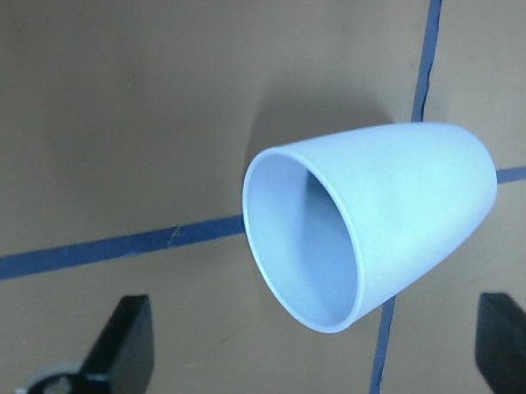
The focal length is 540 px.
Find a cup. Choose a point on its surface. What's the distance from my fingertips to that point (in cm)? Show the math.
Where the fingertips would meet: at (313, 304), depth ≈ 15.9 cm
Cup: at (353, 212), depth ≈ 20.2 cm
Forward = object depth − fingertip depth = 20.2 − 15.9 = 4.3 cm
Right of the fingertips ≈ 1.8 cm
Down from the fingertips ≈ -2.4 cm
Distance = √(forward² + right² + down²) = √(4.3² + 1.8² + (-2.4)²) = 5.2 cm
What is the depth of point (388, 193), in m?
0.21
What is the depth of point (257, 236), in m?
0.25
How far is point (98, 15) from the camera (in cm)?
20.0
